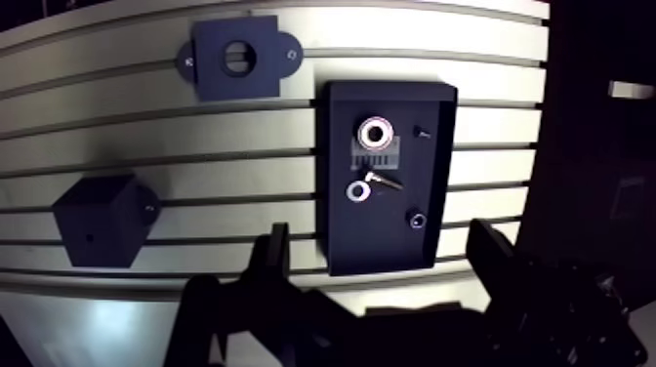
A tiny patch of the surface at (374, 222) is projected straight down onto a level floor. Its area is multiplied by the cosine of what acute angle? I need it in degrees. Approx. 1 deg
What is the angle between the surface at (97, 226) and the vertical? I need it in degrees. Approx. 89 deg
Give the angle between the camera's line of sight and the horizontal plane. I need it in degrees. Approx. 65 deg
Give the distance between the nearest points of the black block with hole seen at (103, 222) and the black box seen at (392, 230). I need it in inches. Approx. 6.8 inches
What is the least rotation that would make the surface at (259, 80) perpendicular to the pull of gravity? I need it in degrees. Approx. 1 deg
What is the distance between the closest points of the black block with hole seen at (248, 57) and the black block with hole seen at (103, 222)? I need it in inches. Approx. 4.5 inches
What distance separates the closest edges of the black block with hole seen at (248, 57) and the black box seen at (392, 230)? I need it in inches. Approx. 1.3 inches
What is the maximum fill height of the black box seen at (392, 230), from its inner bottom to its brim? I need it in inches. Approx. 0.9 inches
